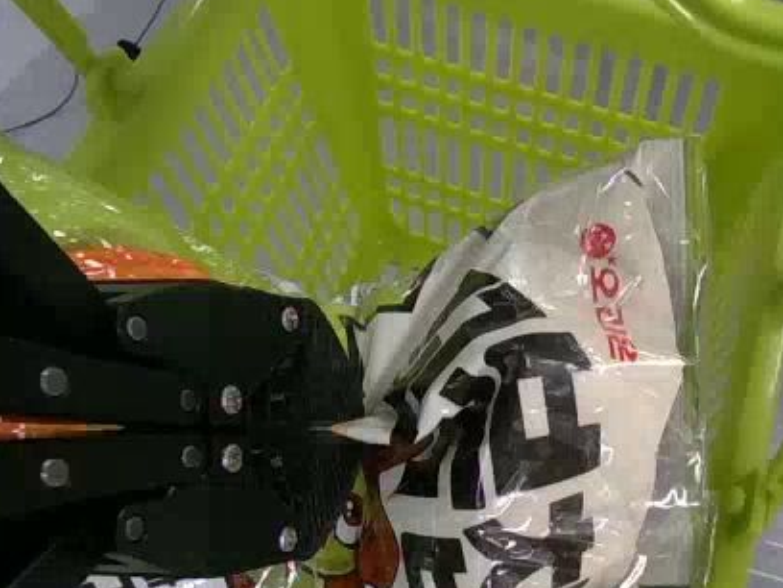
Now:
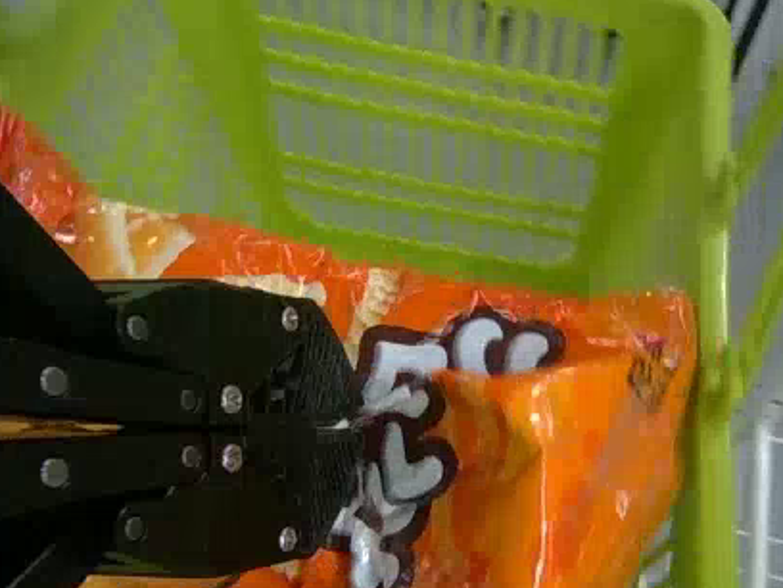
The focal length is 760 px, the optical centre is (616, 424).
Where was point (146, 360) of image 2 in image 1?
on the gripper
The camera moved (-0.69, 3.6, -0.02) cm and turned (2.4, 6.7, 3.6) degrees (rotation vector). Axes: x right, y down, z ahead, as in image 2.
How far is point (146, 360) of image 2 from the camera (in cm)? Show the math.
In image 1: it moves with the camera, so can't triangulate
Depth by eye ≈ 11.8 cm
